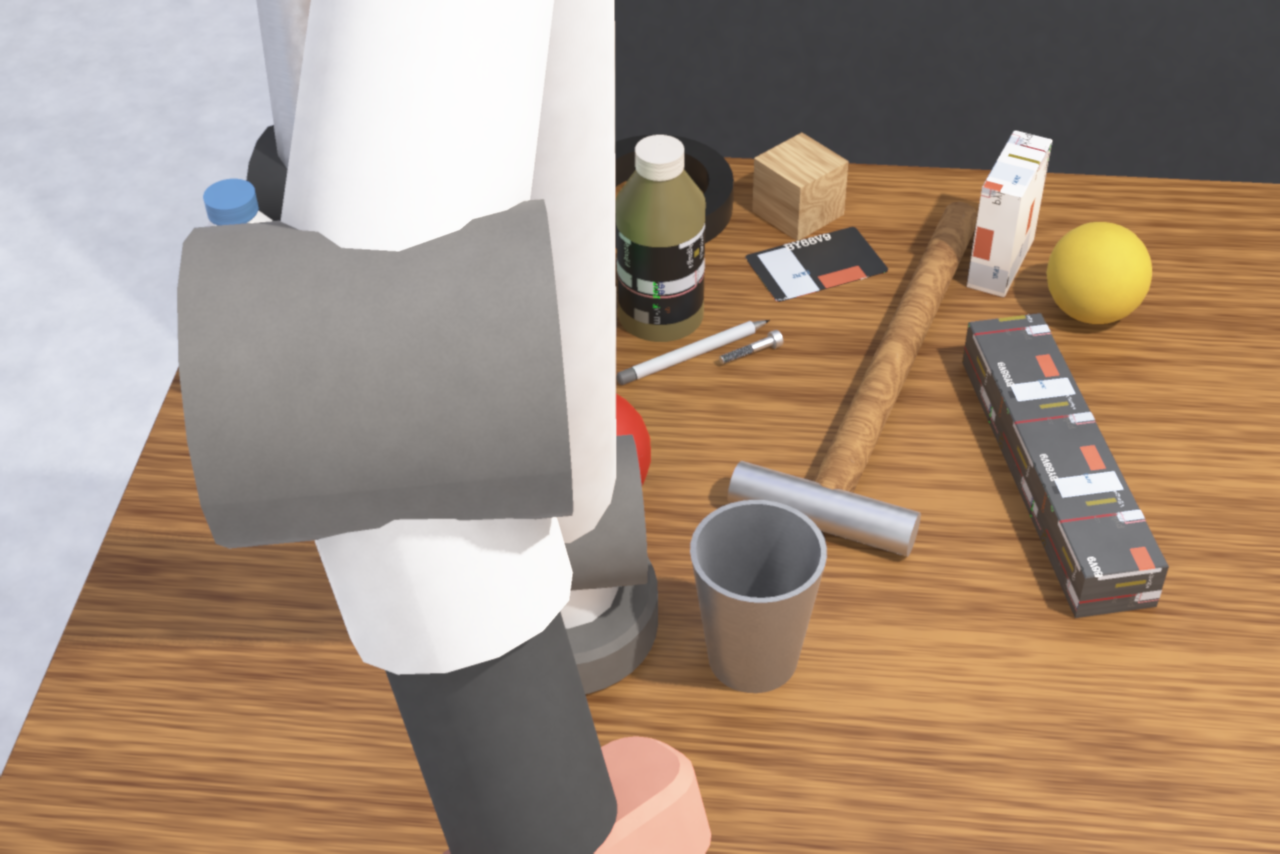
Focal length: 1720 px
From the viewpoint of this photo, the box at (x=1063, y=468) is 100 cm away.
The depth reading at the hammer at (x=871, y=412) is 105 cm.
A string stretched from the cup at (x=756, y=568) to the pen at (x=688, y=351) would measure 22 cm.
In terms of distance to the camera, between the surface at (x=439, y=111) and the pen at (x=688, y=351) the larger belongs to the pen at (x=688, y=351).
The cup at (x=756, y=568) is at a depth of 93 cm.
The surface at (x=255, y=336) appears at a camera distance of 39 cm.
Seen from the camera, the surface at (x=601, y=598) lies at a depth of 92 cm.
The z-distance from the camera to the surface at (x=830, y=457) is 102 cm.
